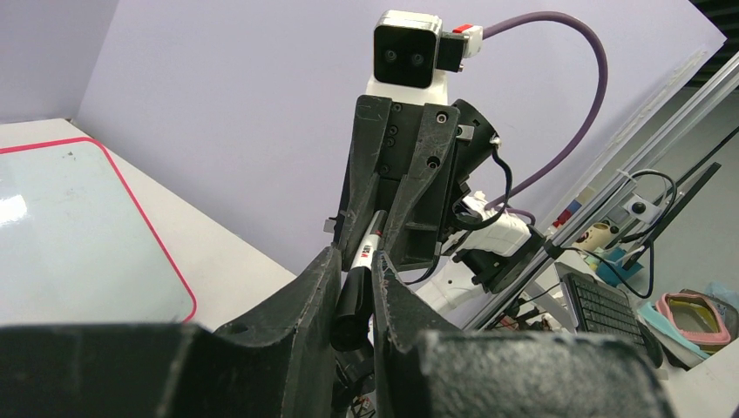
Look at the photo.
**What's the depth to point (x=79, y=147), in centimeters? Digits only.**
50.4

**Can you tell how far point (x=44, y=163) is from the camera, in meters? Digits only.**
0.455

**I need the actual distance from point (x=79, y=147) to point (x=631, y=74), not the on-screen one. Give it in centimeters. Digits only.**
98.0

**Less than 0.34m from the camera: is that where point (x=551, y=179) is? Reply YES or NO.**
NO

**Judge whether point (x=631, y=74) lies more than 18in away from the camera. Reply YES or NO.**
YES

